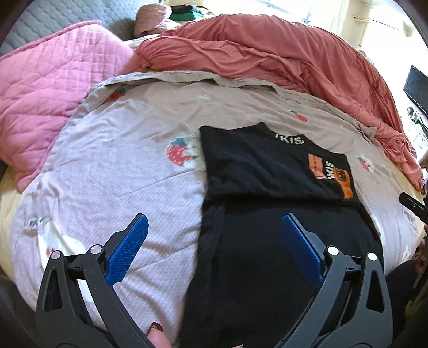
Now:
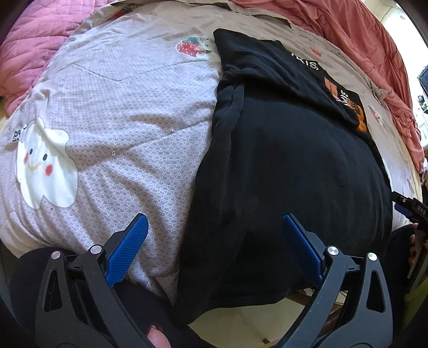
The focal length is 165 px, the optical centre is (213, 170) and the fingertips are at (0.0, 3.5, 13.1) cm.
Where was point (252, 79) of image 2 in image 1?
[232, 196]
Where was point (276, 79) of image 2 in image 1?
[255, 190]
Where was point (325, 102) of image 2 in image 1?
[306, 192]
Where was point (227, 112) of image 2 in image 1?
[208, 242]
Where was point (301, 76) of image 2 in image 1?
[282, 171]
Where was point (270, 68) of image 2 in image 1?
[249, 175]
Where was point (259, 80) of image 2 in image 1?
[238, 196]
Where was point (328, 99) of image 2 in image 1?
[310, 185]
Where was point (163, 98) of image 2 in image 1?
[157, 223]
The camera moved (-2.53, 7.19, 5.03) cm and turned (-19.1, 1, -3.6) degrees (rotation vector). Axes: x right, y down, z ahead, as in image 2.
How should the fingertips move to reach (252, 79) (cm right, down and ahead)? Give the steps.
Same point in image 1: (232, 196)
Lens distortion: too large to triangulate
Estimated depth ~ 17.6 cm
Right of the camera ~ 4.8 cm
Down from the camera ~ -11.1 cm
Offset = (right, down, depth) - fingertips = (4.8, -11.1, 17.6) - (0.0, 3.5, 13.1) = (4.8, -14.6, 4.5) cm
If I closed now, would that point be between the fingertips? no
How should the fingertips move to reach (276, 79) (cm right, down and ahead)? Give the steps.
Same point in image 1: (255, 190)
Lens distortion: too large to triangulate
Estimated depth ~ 18.1 cm
Right of the camera ~ 8.3 cm
Down from the camera ~ -11.9 cm
Offset = (right, down, depth) - fingertips = (8.3, -11.9, 18.1) - (0.0, 3.5, 13.1) = (8.3, -15.4, 5.0) cm
If I closed now, would that point be between the fingertips? no
